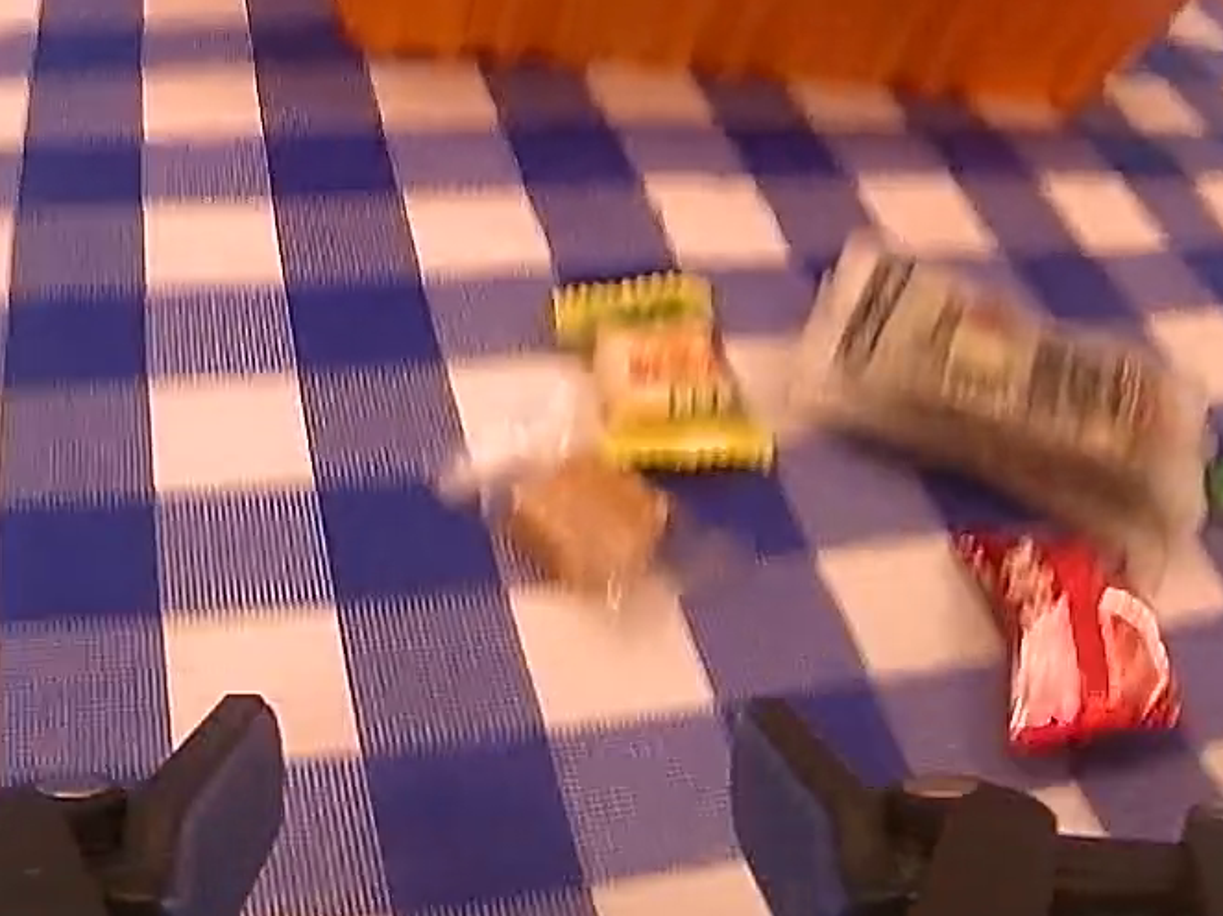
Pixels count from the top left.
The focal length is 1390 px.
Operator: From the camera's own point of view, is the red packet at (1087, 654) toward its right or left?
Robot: right
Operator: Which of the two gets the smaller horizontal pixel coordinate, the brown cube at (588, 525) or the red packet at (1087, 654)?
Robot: the brown cube
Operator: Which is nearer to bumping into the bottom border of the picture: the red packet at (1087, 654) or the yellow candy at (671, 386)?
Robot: the red packet
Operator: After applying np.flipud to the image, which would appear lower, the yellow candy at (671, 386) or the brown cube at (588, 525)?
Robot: the yellow candy
